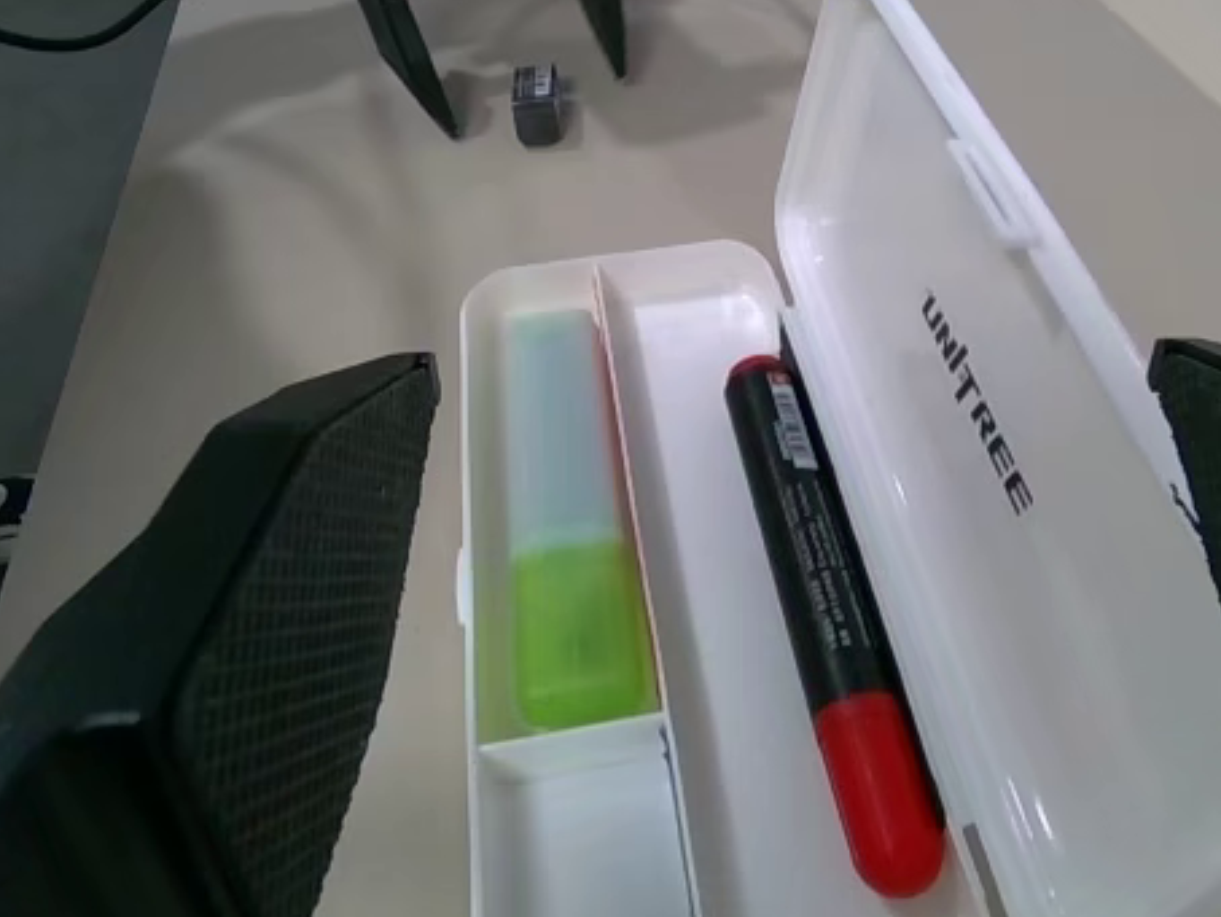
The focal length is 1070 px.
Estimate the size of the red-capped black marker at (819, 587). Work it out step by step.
Actual size ≈ 12.2 cm
Opposite edges: (750, 358), (913, 893)
Apparent size = sqrt((913 - 750)^2 + (893 - 358)^2) = 559 px
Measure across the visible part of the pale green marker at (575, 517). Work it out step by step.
Actual size ≈ 2.6 cm
Opposite edges: (510, 525), (622, 512)
Apparent size = sqrt((622 - 510)^2 + (525 - 512)^2) = 113 px
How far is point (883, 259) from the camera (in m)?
0.232
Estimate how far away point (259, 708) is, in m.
0.061
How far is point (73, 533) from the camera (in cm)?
24.3
